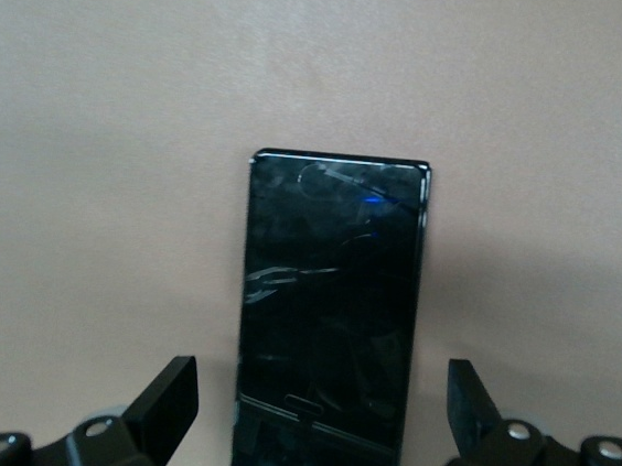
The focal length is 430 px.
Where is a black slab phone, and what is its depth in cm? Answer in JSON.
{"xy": [335, 226], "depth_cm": 17.5}
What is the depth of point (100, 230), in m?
0.187
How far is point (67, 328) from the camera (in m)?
0.193
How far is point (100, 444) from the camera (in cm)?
9.9
